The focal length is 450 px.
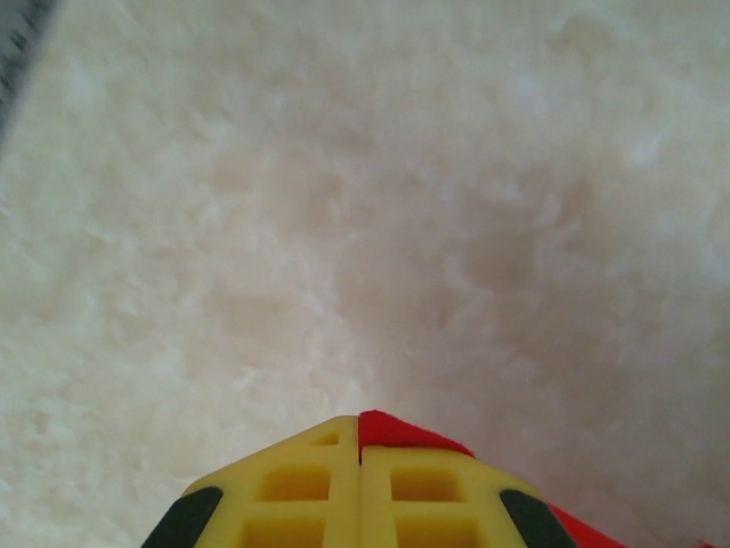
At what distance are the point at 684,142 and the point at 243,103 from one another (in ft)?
0.861

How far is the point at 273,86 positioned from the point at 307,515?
282 mm

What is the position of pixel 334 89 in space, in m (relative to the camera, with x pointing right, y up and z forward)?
(-0.014, 0.119, 0.283)

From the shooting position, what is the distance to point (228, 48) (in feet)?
0.985

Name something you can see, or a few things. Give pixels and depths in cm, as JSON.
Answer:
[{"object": "t-shirt", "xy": [400, 435], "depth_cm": 8.2}]

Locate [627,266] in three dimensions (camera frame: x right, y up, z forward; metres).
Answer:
(0.145, 0.006, 0.239)

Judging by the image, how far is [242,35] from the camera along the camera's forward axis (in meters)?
0.300

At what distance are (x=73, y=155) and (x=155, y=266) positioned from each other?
0.105 metres

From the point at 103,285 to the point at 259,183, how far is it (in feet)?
0.394

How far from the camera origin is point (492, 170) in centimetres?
25.9

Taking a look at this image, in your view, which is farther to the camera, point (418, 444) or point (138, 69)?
point (138, 69)

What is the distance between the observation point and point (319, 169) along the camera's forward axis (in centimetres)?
27.5

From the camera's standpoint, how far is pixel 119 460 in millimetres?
263

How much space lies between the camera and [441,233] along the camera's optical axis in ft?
0.844

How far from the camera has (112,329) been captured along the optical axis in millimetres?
279

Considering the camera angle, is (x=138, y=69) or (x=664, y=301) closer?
(x=664, y=301)

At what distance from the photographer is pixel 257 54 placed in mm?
296

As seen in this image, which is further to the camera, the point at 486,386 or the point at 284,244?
the point at 284,244
